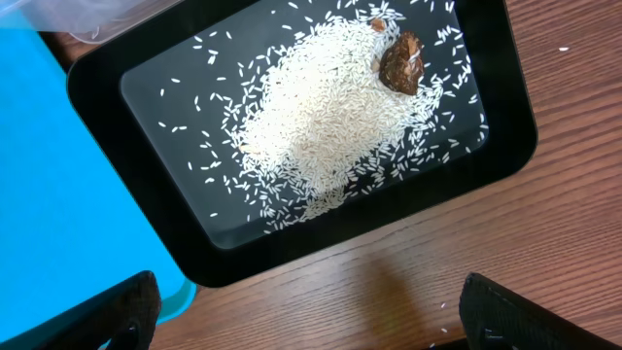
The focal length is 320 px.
Prompt: Depth estimate for the spot at column 448, row 41, please. Use centimetres.
Response: approximately 22.2 cm

Prompt: Please compare the spot at column 181, row 297 and the spot at column 86, row 123 and say which is nearer to the camera.
Response: the spot at column 86, row 123

Prompt: What's the distance to the spot at column 96, row 80 from the camera position in centimetres?
Response: approximately 21.5 cm

Prompt: For the spot at column 469, row 173 and the spot at column 248, row 230, which is farther from the camera?
Response: the spot at column 248, row 230

Prompt: The spot at column 551, row 308 — depth in centimetres?
Response: approximately 29.0 cm

